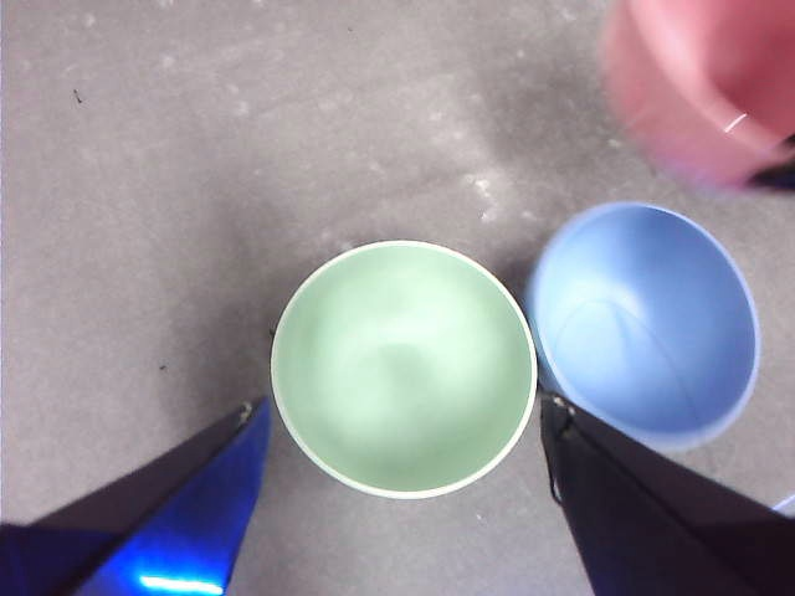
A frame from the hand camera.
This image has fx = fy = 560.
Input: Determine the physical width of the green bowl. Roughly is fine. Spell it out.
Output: fifteen centimetres
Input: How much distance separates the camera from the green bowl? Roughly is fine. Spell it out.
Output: thirty-nine centimetres
